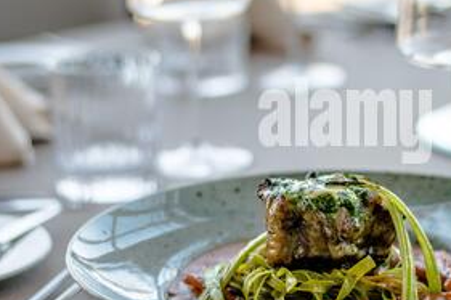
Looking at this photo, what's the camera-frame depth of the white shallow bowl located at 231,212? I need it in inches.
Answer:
47.2 in
